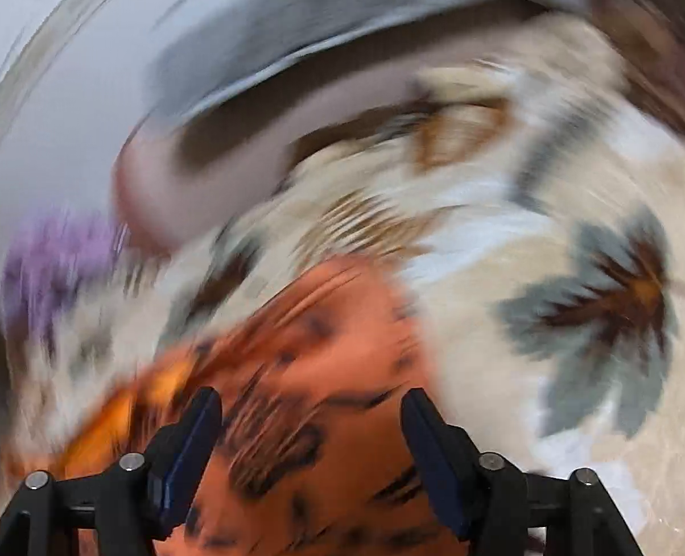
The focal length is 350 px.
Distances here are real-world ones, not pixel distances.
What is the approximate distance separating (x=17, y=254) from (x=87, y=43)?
0.469 metres

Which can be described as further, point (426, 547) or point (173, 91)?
point (173, 91)

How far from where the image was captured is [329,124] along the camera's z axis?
0.387 metres

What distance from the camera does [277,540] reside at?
5.53 inches

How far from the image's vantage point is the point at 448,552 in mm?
114

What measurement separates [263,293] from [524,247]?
0.751ft

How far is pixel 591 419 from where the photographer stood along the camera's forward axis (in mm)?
134

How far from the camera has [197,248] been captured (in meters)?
0.450

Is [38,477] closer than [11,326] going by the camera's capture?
Yes

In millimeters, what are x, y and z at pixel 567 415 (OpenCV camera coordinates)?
(118, 68, 143)

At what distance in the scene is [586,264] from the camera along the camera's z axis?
0.182 m

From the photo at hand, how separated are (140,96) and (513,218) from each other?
0.730m

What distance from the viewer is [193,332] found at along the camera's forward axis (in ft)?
1.085

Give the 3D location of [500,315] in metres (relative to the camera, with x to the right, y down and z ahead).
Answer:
(0.096, 0.021, 0.195)

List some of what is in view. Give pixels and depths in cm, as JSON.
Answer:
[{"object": "bedspread", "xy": [586, 307], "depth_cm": 16.8}]

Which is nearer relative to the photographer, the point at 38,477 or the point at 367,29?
the point at 38,477

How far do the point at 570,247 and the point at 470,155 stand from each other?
16.0 centimetres

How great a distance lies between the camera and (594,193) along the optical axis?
20.9cm
